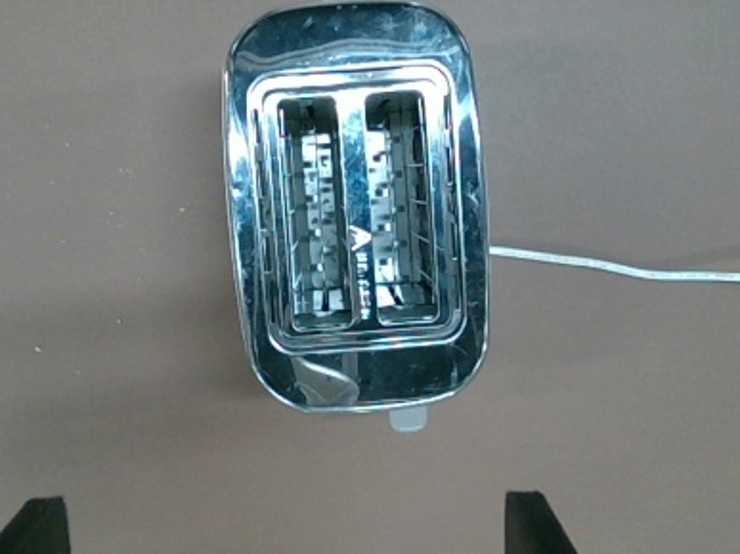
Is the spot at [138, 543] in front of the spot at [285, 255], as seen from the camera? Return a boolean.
false
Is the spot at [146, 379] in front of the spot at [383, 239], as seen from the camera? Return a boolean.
false
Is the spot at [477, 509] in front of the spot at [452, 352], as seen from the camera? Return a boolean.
false
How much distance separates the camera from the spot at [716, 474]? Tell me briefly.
65.9 cm or so.
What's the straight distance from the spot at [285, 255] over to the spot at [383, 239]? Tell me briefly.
Roughly 8.4 cm.
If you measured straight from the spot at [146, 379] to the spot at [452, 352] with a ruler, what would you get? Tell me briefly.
Best guess: 29.6 cm.
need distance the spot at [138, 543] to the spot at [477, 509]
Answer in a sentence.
The distance is about 29.4 cm.
